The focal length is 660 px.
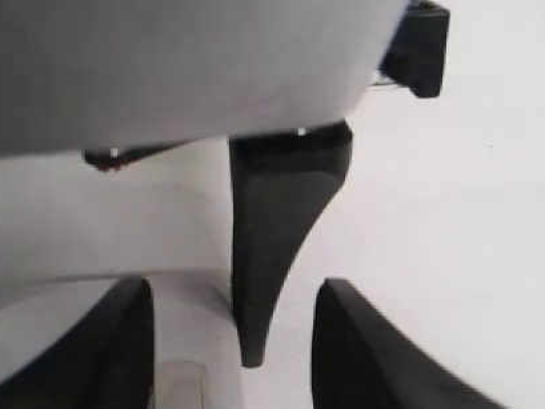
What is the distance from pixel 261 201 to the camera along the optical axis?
13.3cm

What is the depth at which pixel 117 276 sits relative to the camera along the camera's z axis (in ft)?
0.660

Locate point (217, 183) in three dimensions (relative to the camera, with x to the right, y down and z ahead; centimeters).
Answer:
(-1.9, -0.7, 22.3)

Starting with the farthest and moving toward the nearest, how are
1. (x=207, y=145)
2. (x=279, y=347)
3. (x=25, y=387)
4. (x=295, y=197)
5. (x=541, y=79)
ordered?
1. (x=541, y=79)
2. (x=207, y=145)
3. (x=279, y=347)
4. (x=295, y=197)
5. (x=25, y=387)

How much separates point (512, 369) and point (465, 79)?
110mm

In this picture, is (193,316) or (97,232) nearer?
(193,316)

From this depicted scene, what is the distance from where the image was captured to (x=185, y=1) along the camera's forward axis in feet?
0.186

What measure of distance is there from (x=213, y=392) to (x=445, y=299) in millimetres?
88

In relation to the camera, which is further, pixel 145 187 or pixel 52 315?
pixel 145 187

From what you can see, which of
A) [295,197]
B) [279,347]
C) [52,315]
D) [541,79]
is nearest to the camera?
[295,197]

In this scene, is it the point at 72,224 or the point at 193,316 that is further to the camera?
the point at 72,224

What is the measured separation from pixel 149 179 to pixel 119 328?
122 millimetres

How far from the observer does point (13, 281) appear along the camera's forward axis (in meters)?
0.199

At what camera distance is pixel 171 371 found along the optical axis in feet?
0.537

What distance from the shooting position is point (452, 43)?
0.266 m

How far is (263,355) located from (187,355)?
24 mm

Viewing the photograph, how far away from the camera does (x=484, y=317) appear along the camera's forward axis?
0.214 m

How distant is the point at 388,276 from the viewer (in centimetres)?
21.6

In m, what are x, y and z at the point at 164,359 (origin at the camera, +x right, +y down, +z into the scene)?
(-0.027, 0.039, 0.165)

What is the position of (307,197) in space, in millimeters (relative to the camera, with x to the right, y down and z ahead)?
(7, -1, 136)

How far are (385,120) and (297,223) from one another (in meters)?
0.115

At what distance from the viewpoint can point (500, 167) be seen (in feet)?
0.791
